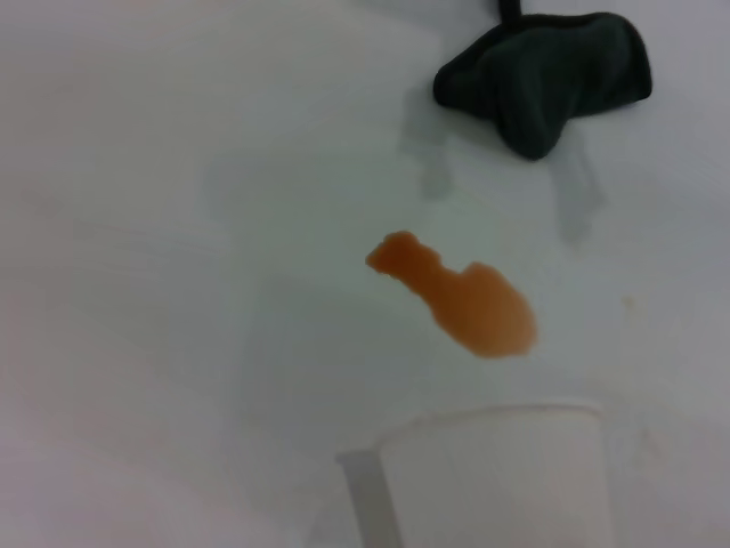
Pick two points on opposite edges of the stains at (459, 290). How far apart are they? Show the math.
Actual size ≈ 8.0 cm
Endpoints: (392, 232), (527, 350)
Apparent size = √((527 - 392)² + (350 - 232)²) = 179 px
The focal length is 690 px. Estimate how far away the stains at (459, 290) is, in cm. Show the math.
Depth = focal length · actual size / apparent size = 690 · 8.0 / 179 = 30.8 cm
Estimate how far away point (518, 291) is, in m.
0.31
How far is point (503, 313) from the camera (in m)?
0.30
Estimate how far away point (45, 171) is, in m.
0.31
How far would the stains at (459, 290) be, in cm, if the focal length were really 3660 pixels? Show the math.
Depth = focal length · actual size / apparent size = 3660 · 8.0 / 179 = 163.6 cm
